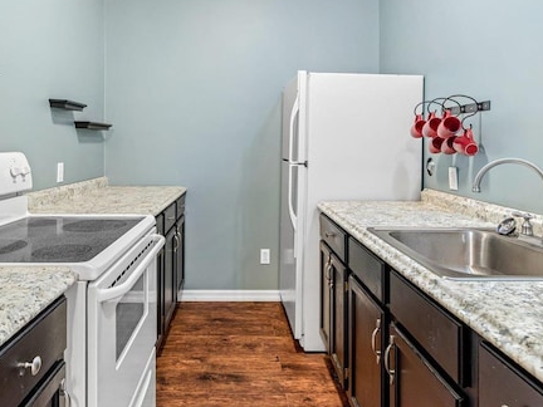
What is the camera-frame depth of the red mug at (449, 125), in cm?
181.6
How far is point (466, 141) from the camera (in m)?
1.757
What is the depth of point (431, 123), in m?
1.904
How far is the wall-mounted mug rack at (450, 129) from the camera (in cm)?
185.4
